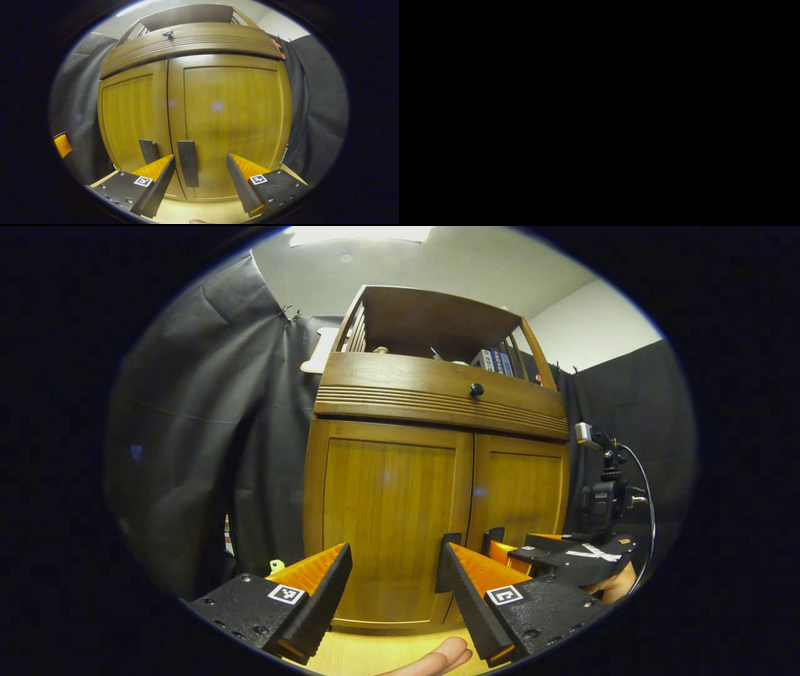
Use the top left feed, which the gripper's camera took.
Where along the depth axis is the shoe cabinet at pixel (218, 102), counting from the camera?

around 184 millimeters

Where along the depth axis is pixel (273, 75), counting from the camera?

around 168 millimeters

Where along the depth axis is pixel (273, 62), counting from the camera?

around 164 millimeters

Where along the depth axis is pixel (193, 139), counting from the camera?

around 196 millimeters

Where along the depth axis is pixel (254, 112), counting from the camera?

around 181 millimeters

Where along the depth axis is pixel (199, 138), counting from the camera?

around 195 millimeters

